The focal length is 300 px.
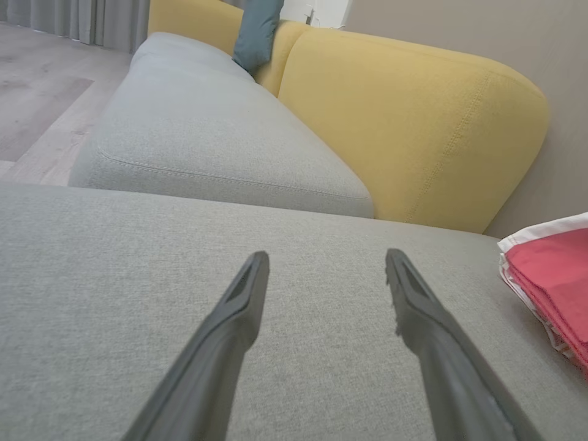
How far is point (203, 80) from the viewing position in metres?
0.985

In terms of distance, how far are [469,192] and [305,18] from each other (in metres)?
1.999

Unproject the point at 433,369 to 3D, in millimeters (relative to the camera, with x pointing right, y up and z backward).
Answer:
(33, -35, -65)

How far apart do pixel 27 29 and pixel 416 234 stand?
12.001 feet

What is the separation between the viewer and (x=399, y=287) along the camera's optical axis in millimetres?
84

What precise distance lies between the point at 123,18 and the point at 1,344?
3.639 metres

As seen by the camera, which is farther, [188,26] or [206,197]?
[188,26]

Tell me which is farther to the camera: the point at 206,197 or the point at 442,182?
the point at 442,182

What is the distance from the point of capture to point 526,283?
0.286 metres

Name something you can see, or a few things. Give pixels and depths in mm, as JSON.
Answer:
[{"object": "yellow backrest", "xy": [411, 123], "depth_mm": 654}]

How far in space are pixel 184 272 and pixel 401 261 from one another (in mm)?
188

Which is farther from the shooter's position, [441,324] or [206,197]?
[206,197]

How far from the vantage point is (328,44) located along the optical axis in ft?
3.604

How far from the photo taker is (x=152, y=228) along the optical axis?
0.280m

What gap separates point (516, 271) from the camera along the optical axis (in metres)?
0.301

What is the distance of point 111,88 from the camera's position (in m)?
1.914

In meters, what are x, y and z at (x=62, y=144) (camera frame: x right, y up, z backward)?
(-0.833, 0.275, -1.154)

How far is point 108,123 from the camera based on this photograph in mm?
548
